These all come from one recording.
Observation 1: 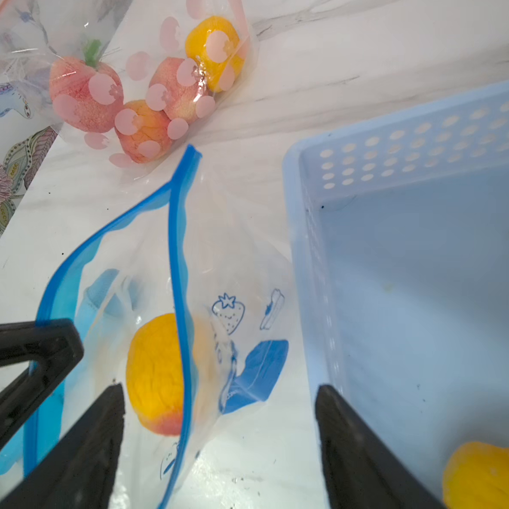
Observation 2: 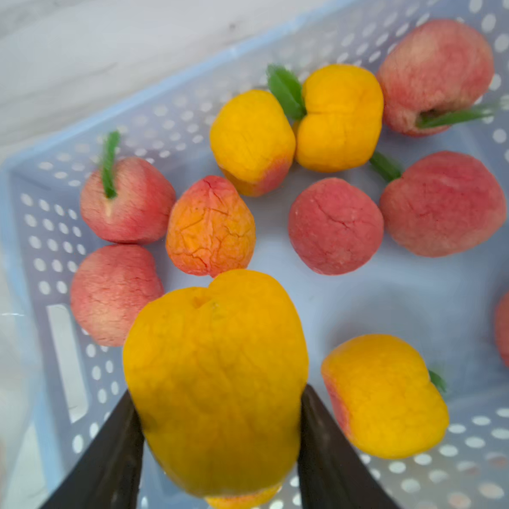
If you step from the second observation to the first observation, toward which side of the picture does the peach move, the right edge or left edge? Left edge.
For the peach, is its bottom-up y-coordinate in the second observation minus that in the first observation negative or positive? Negative.
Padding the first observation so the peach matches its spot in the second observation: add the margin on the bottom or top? Top.
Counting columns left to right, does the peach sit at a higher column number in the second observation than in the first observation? Yes.
